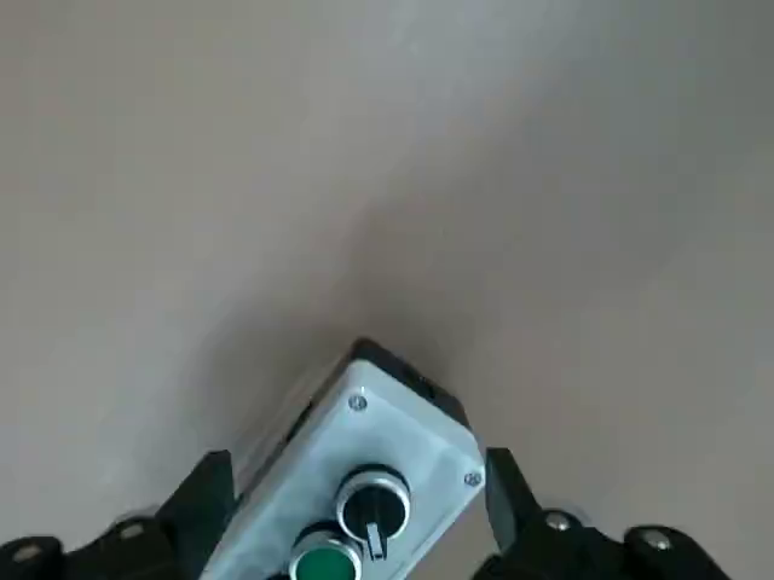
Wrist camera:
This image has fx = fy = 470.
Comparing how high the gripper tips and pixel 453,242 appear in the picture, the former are lower.
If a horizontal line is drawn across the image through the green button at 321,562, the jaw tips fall above it.
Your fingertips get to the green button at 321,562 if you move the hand 0.018 m to the left, 0.052 m down and 0.018 m forward.
